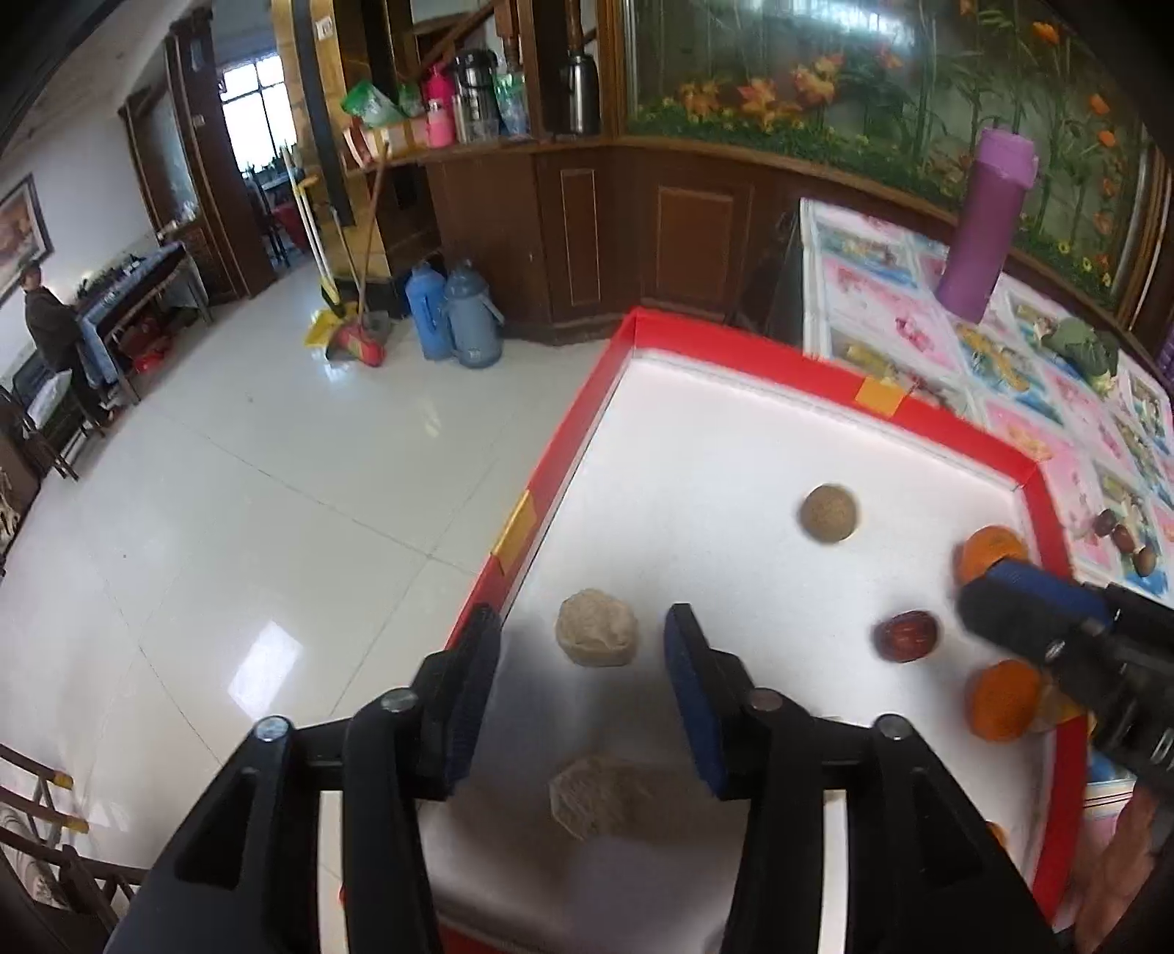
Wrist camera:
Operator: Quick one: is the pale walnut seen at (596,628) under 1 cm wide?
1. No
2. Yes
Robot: 1. No
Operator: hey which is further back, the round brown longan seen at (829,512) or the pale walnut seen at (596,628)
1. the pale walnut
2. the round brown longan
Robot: 2. the round brown longan
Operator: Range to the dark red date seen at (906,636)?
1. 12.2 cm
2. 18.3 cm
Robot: 1. 12.2 cm
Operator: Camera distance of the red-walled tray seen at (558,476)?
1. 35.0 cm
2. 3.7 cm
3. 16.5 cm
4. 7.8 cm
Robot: 3. 16.5 cm
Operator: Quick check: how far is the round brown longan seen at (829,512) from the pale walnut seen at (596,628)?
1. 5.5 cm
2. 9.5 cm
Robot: 2. 9.5 cm
